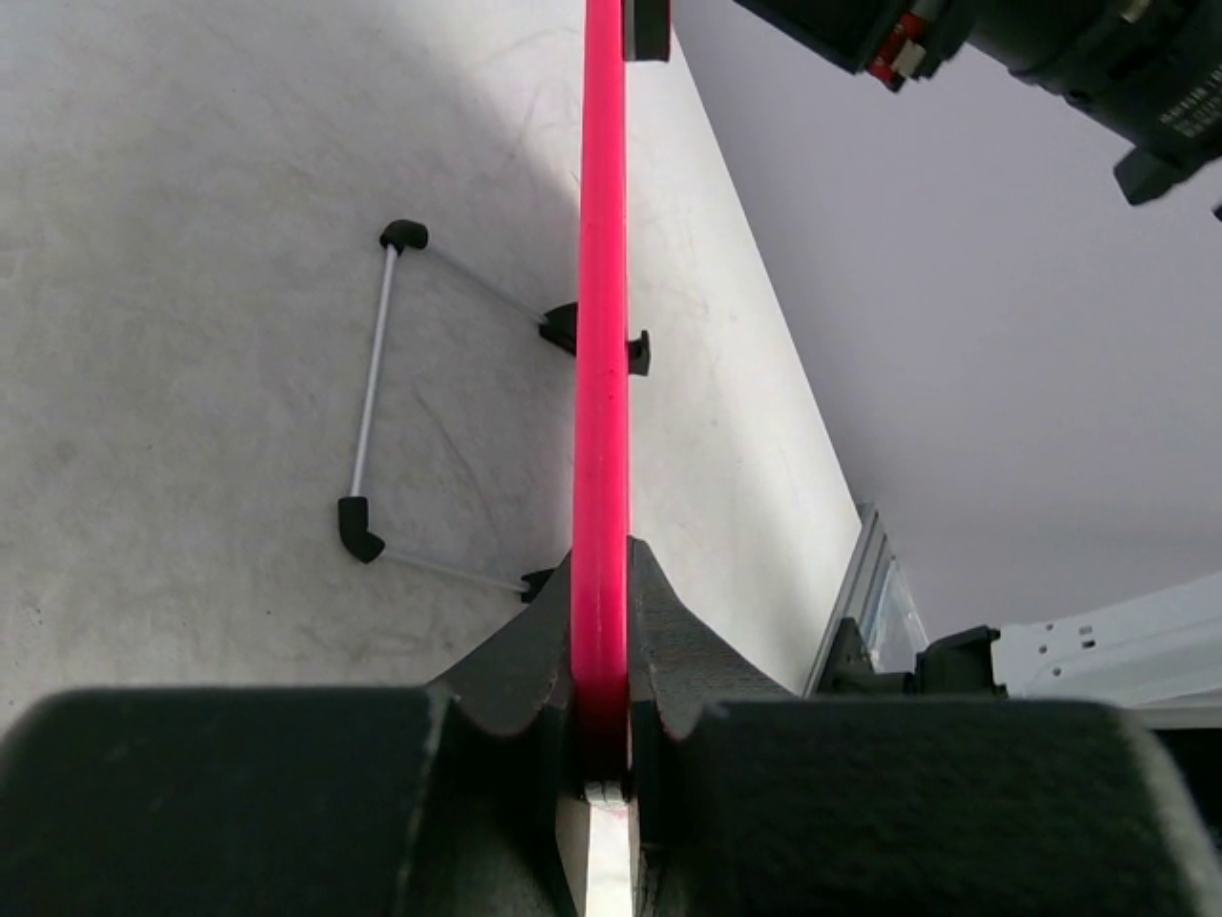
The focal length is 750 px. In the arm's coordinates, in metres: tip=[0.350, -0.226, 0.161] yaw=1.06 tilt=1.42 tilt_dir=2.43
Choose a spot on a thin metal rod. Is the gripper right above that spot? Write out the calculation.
Thin metal rod: at (392, 256)
Where the gripper would land: (229, 648)
Offset right in the picture ≈ 0.031 m
Offset up in the picture ≈ 0.174 m
Picture right, in the arm's axes = (cos(yaw), sin(yaw)) = (cos(1.06), sin(1.06)) = (0.489, 0.872)
Picture up, in the arm's axes = (-sin(yaw), cos(yaw)) = (-0.872, 0.489)
Move = offset right × picture right + offset up × picture up = 0.031 × (0.489, 0.872) + 0.174 × (-0.872, 0.489) = (-0.137, 0.112) m
Target = tip + move = (0.350, -0.226) + (-0.137, 0.112) = (0.213, -0.114) m
Distance to move = √((-0.137)² + 0.112²) = 0.177 m
Lined up (within 0.02 m)? 0.177 ≥ 0.02, so no
